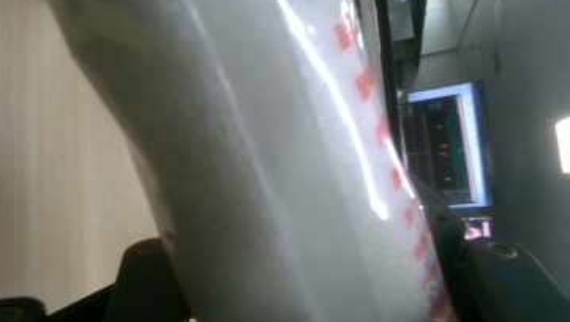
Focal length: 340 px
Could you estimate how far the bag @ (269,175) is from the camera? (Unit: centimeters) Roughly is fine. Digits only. 5
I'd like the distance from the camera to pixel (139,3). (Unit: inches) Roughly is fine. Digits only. 2
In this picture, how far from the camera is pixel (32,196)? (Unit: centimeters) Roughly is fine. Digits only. 15
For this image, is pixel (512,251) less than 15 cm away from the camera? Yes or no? yes
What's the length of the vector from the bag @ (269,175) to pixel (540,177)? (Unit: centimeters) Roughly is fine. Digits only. 329
